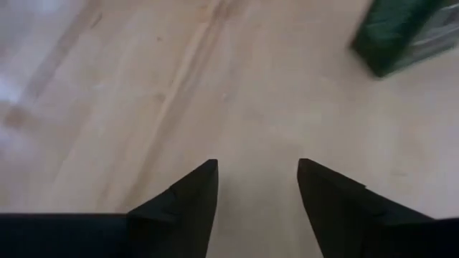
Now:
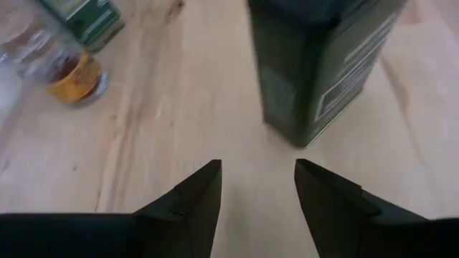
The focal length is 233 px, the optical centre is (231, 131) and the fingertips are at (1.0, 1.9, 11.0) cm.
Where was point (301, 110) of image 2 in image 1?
[404, 34]
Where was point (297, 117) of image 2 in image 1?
[395, 41]
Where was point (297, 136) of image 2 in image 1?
[380, 66]
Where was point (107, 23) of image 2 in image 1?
out of view
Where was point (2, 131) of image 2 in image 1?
out of view
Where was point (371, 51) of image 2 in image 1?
out of view
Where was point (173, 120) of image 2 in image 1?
[260, 23]
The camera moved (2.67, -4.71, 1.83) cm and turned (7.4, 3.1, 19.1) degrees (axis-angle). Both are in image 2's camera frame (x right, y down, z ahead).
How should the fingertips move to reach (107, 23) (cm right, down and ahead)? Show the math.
Same point in image 1: out of view, so can't triangulate
Depth by eye ≈ 19.2 cm
Right of the camera ≈ -10.4 cm
Down from the camera ≈ -9.1 cm
From the fingertips = (right, down, depth) − fingertips = (-10.4, -9.1, 19.2) − (1.0, 1.9, 11.0) = (-11.4, -11.0, 8.2) cm
Between the fingers? no
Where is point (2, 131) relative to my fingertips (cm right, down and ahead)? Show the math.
Same point in image 1: out of view, so can't triangulate
Depth by eye ≈ 17.9 cm
Right of the camera ≈ -17.8 cm
Down from the camera ≈ 0.0 cm
From the fingertips = (right, down, depth) − fingertips = (-17.8, 0.0, 17.9) − (1.0, 1.9, 11.0) = (-18.8, -1.9, 6.9) cm
Between the fingers? no
